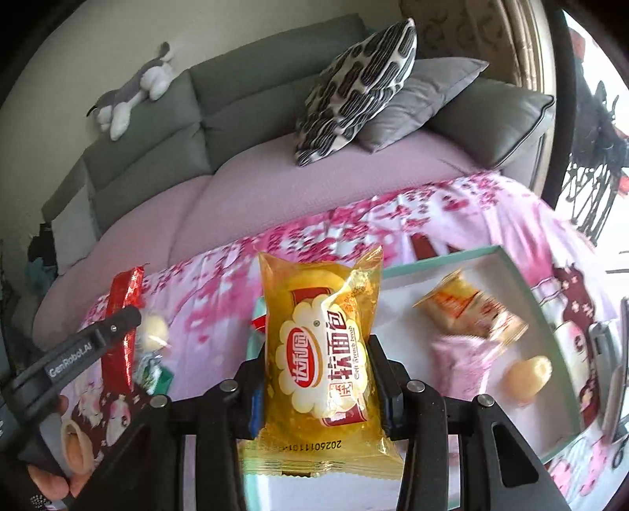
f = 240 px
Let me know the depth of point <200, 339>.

28.4 cm

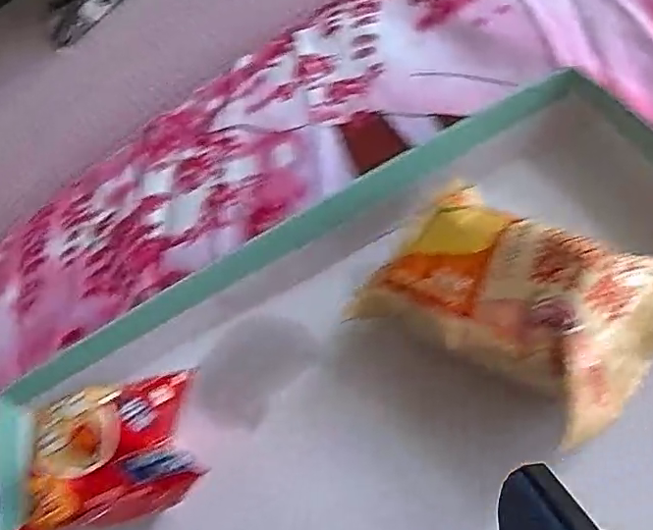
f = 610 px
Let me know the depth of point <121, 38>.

43.7 cm

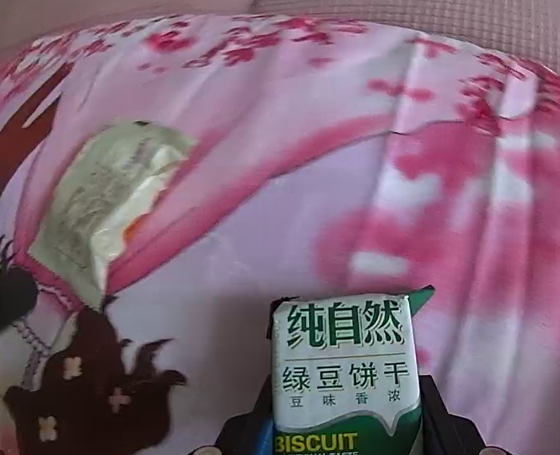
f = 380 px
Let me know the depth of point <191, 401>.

12.2 cm

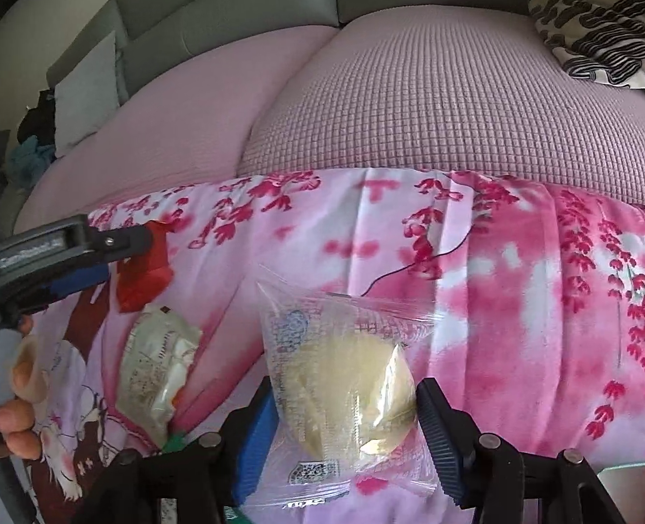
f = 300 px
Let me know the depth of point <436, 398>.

8.8 cm

